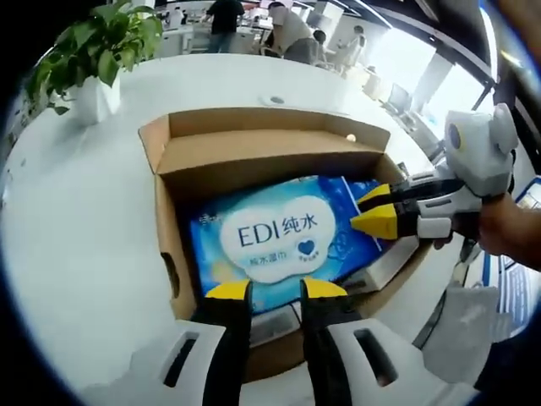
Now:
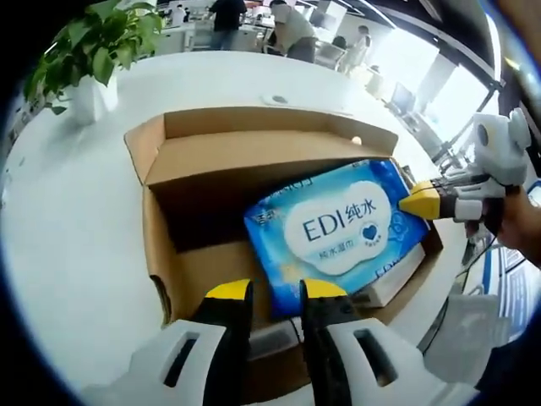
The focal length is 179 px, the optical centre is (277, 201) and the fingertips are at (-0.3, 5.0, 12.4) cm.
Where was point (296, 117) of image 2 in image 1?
[294, 116]
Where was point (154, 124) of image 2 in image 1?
[161, 123]
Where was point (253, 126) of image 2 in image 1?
[252, 125]
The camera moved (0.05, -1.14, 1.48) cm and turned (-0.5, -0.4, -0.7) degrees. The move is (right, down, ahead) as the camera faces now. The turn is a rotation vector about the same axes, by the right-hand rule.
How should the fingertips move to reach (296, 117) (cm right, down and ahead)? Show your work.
In image 1: (294, 116)
Lens distortion: small
Without the rotation = (294, 116) rotated by (0.5, 0.4, 0.7) degrees = (296, 114)
Parallax in y = 114 - 117 = -3 px, too small to triangulate
Estimated depth ≈ 28.4 cm
Right of the camera ≈ 3.3 cm
Down from the camera ≈ -14.6 cm
From the fingertips = (right, down, depth) - fingertips = (3.3, -14.6, 28.4) - (-0.3, 5.0, 12.4) = (3.6, -19.6, 16.0) cm
Between the fingers? no
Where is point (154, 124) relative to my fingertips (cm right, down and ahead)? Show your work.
In image 1: (161, 123)
Lens distortion: too large to triangulate
Estimated depth ≈ 14.5 cm
Right of the camera ≈ -13.2 cm
Down from the camera ≈ -8.2 cm
From the fingertips = (right, down, depth) - fingertips = (-13.2, -8.2, 14.5) - (-0.3, 5.0, 12.4) = (-12.9, -13.2, 2.1) cm
Between the fingers? no
